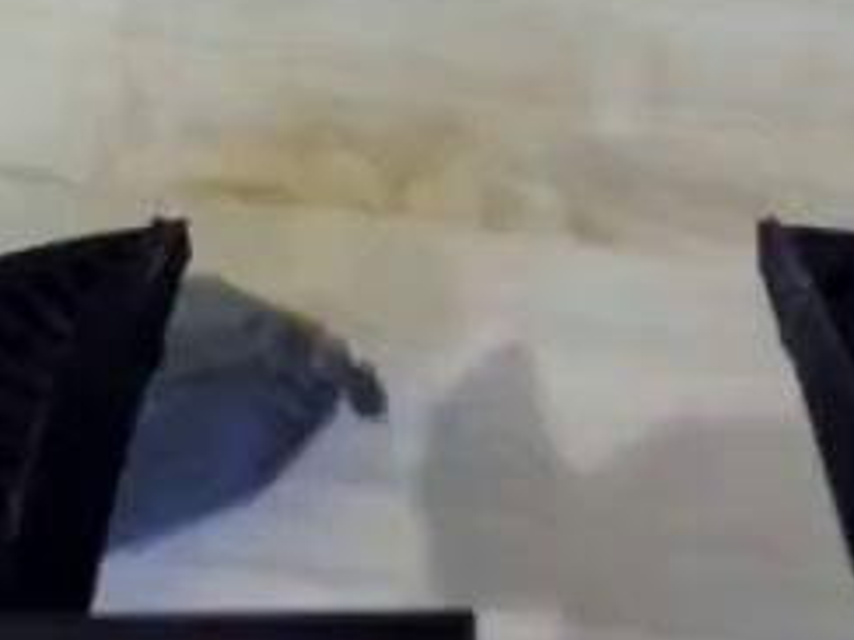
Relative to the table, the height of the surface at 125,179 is 0.0 cm.
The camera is 47.8 cm above the table.
